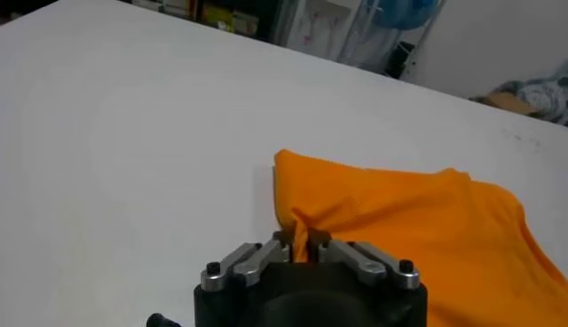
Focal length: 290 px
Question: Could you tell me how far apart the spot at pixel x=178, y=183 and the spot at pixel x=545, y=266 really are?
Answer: 338 millimeters

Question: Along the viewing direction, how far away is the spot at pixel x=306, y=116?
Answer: 392 millimeters

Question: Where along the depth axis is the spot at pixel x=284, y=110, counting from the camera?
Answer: 387 millimeters

